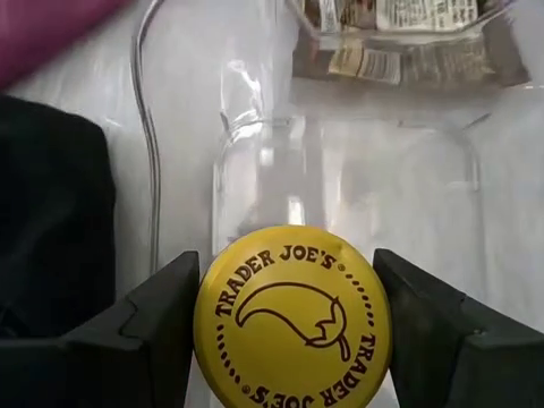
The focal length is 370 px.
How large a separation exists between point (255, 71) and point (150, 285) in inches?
6.51

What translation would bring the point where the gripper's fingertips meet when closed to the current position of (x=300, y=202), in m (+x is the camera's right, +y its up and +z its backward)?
(0.012, 0.021, -0.096)

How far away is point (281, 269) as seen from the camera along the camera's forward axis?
0.257 ft

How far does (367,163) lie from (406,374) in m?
0.14

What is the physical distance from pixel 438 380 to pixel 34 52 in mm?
238

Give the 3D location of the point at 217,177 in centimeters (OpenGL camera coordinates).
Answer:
(-3.1, 1.5, -20.5)

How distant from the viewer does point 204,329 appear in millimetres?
76

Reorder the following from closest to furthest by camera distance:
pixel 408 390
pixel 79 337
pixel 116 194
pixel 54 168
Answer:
pixel 79 337
pixel 408 390
pixel 54 168
pixel 116 194

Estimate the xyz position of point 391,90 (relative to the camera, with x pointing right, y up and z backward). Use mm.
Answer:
(67, 65, -213)

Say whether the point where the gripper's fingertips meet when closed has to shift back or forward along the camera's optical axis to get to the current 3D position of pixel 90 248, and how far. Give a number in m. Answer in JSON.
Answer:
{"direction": "forward", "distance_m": 0.043}

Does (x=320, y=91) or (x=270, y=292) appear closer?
(x=270, y=292)

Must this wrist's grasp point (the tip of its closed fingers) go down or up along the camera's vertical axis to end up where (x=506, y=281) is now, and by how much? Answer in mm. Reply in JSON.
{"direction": "down", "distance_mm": 23}

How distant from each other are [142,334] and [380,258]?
61 mm

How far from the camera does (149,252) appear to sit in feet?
0.66

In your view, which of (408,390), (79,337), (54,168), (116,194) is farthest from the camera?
(116,194)

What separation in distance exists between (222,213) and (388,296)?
0.13 metres

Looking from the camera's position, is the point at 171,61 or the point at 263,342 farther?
the point at 171,61

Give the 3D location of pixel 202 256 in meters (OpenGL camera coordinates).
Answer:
(-0.039, -0.029, -0.201)

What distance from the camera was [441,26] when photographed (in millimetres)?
215

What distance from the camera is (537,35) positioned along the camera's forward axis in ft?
0.73

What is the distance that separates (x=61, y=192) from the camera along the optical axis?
14.9cm

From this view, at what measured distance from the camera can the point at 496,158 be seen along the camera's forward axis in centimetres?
21.5

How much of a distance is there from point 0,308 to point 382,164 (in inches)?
7.46

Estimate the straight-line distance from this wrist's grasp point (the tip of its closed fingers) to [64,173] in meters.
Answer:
0.11

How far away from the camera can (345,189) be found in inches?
8.17

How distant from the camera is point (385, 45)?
0.20 metres

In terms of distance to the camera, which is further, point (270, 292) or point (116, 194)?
point (116, 194)
